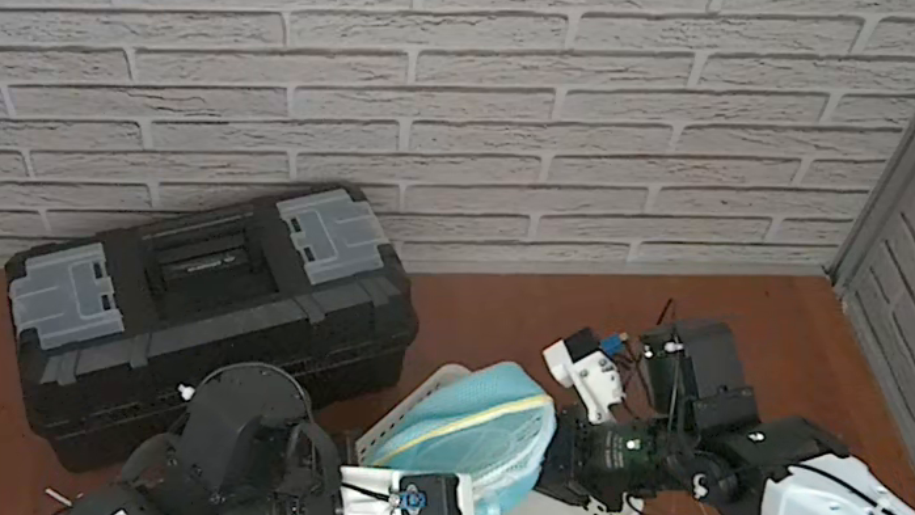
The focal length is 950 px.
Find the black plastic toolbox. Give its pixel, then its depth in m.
(110, 340), 0.930 m
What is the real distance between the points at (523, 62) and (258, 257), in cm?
36.3
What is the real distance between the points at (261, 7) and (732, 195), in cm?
62.4
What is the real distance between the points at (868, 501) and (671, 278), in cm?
69.9
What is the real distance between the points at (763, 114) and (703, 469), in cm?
62.7
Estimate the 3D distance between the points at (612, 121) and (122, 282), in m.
0.586
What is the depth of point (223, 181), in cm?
116.5
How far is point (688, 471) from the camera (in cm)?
65.2
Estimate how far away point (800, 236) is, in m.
1.228
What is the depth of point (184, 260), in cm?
98.5
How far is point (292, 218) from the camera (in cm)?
102.8
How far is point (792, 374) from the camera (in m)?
1.136
